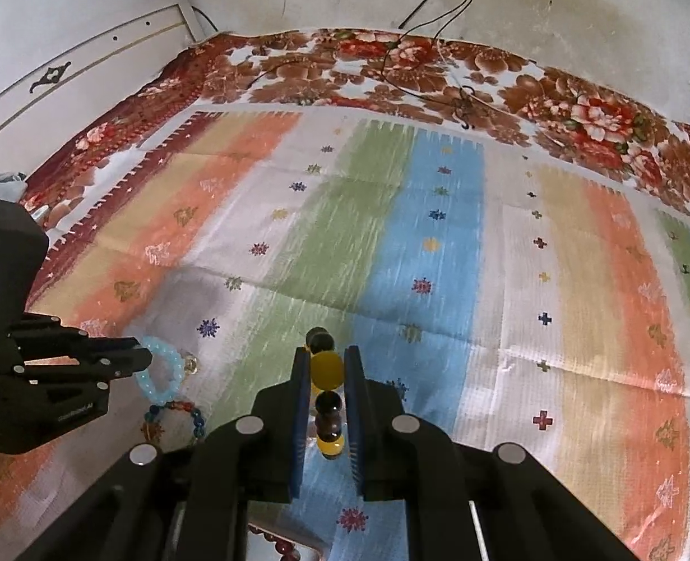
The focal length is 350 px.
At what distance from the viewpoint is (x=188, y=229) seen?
42.3 centimetres

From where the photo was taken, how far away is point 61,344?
0.171m

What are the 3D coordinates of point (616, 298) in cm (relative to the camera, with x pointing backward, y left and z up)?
(-34.3, -35.3, -2.5)

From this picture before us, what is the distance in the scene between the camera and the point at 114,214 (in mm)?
454

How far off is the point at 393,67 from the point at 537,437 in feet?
2.801

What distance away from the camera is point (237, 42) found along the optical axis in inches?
35.00

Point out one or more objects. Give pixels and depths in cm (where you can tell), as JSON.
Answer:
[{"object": "multicoloured bracelet", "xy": [175, 418]}, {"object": "striped cloth", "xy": [441, 261], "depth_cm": 38.1}]

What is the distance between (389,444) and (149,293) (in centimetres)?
37.0

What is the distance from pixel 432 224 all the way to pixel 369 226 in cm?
8.1

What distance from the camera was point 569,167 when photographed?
52.8 cm

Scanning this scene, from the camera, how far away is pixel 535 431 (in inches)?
10.11

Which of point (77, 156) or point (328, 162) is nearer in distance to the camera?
point (328, 162)

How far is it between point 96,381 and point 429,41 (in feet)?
3.411

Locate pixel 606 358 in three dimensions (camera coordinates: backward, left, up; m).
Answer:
(-0.294, -0.292, -0.087)

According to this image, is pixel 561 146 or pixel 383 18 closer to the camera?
pixel 561 146

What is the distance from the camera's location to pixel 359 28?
849 mm

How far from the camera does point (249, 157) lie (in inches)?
20.69

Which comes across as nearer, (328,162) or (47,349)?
(47,349)
